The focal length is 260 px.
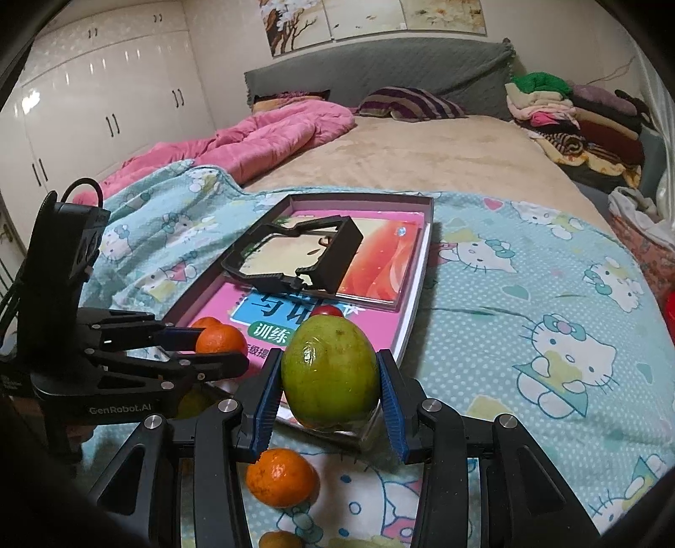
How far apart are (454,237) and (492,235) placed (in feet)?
0.179

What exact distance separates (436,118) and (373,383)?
56.18 inches

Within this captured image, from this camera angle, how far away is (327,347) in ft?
0.332

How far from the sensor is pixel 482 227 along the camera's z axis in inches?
11.55

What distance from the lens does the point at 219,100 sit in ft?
6.713

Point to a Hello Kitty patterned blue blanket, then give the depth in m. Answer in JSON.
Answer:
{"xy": [549, 295], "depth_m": 0.191}

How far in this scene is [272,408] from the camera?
9.0 cm

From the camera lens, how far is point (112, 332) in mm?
134

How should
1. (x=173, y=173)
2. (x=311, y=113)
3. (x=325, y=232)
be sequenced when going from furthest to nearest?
1. (x=311, y=113)
2. (x=173, y=173)
3. (x=325, y=232)

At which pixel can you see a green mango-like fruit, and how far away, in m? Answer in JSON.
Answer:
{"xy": [331, 371], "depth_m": 0.094}

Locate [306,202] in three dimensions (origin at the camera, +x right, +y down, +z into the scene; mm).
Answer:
(-42, -135, 394)

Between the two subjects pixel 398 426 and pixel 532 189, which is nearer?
pixel 398 426

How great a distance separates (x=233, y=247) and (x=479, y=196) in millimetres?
360

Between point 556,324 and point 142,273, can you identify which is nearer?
point 556,324

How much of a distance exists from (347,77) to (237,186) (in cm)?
164.6

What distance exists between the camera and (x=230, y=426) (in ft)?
0.227

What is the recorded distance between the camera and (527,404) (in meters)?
0.124

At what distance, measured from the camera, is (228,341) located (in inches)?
6.78

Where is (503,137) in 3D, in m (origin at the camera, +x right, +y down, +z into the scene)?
(0.653, -0.580, 0.710)
